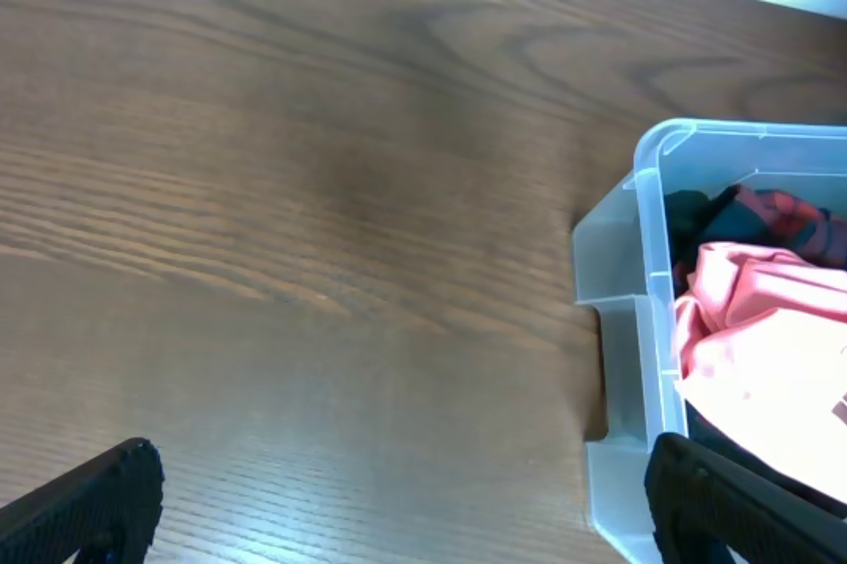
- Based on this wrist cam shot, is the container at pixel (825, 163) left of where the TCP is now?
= no
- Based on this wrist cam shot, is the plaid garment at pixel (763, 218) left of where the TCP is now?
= no
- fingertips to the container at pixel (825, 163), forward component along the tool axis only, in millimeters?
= 237
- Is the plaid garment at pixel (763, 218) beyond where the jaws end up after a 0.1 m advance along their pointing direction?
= yes
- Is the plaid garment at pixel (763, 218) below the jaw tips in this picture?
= no
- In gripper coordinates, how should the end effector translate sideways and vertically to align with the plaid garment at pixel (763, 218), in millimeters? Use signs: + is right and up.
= [228, -28]
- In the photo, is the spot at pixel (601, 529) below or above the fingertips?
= below
